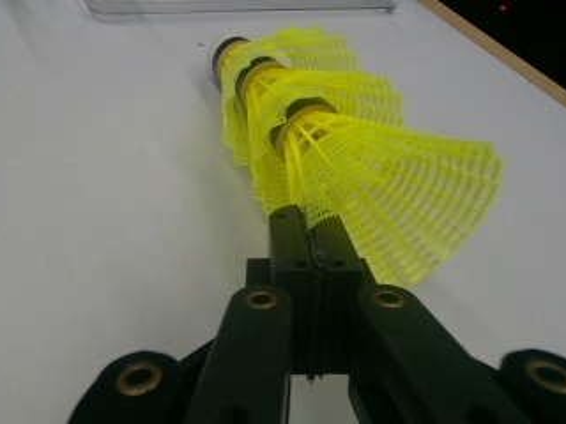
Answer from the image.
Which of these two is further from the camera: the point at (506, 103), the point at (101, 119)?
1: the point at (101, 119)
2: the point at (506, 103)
2
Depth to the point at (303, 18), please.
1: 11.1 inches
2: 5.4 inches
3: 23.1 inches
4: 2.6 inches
1
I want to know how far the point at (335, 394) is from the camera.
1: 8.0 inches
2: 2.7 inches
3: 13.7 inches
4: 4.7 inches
4
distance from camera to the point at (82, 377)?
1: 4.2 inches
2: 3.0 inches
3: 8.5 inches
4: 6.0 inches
1
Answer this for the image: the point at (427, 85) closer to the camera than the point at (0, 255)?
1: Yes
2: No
2
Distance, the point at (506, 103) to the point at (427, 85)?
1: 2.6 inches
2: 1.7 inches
1
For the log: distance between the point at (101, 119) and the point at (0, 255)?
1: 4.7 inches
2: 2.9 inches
2
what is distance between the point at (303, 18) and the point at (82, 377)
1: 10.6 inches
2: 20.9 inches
1
